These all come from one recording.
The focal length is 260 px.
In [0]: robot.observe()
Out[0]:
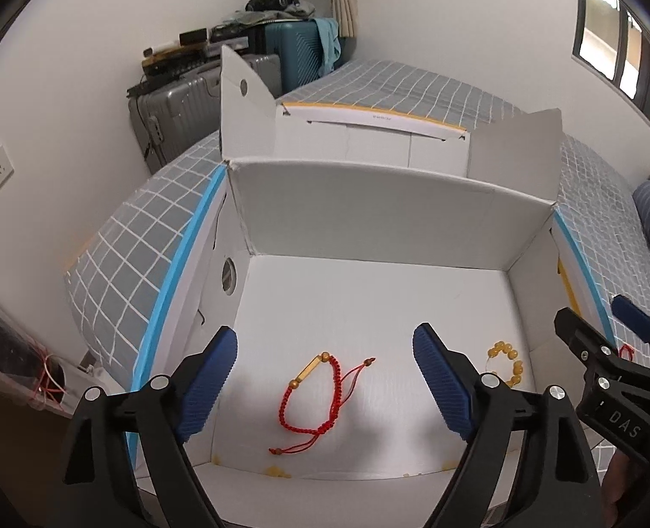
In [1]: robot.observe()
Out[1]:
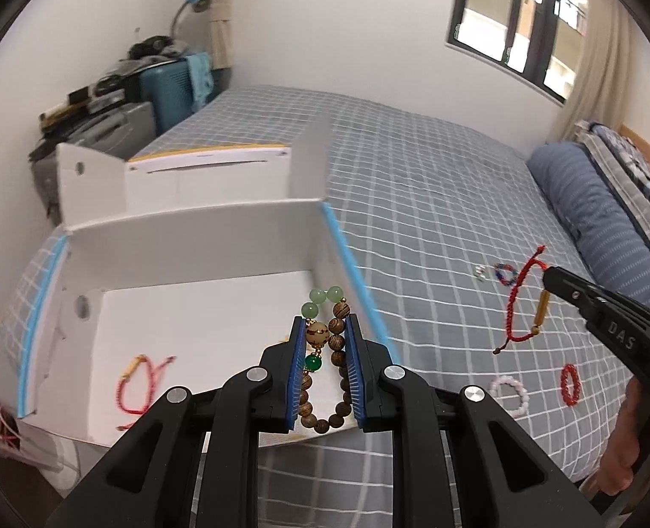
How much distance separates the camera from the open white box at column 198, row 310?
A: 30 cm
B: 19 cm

A

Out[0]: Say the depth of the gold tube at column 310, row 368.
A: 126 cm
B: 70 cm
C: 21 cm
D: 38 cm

C

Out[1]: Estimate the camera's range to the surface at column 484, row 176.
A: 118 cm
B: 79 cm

B

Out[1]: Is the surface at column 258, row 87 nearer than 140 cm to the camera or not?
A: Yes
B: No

A

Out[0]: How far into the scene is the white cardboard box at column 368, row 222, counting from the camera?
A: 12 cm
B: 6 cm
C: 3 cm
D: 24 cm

D

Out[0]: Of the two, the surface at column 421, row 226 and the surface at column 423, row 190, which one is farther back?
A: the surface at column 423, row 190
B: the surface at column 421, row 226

B

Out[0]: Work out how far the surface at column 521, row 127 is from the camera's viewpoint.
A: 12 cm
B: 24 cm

B

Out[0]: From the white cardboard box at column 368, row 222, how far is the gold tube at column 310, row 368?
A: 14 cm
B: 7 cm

A

